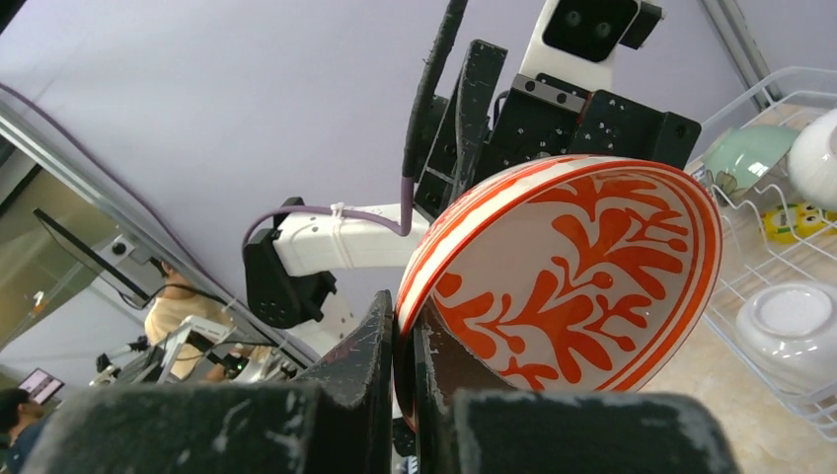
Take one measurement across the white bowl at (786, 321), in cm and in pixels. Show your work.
Real size ≈ 9.8 cm
Opposite edges: (786, 283), (786, 390)
Size in the image = 390 − 283 = 107 px
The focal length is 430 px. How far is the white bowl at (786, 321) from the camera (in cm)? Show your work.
Depth = focal length × real size / size in the image = 430 × 9.8 / 107 = 39.4 cm
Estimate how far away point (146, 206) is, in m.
0.803
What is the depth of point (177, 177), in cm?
78.4
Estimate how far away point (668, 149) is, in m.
0.231
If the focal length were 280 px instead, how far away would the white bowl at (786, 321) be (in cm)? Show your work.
Depth = focal length × real size / size in the image = 280 × 9.8 / 107 = 25.6 cm
